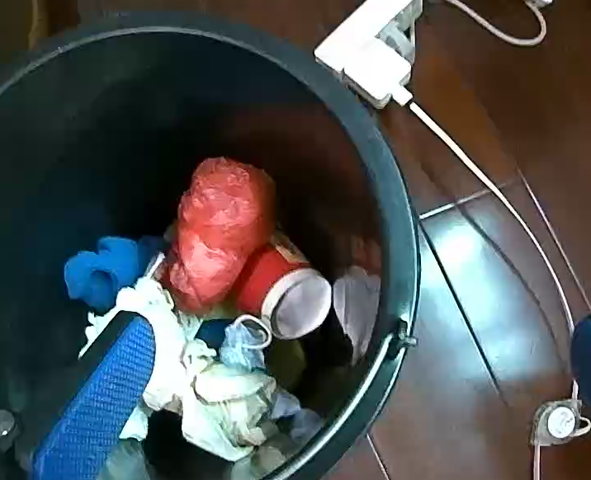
how far is pixel (345, 143) from pixel (504, 454) in real life
Answer: That's roughly 33.2 cm.
For this photo, is pixel (4, 241) or pixel (504, 454) closer to the camera?
Answer: Pixel (4, 241) is closer.
Which of pixel (345, 143) and pixel (445, 11) is at the front, depth-wise?
Answer: Should be pixel (345, 143).
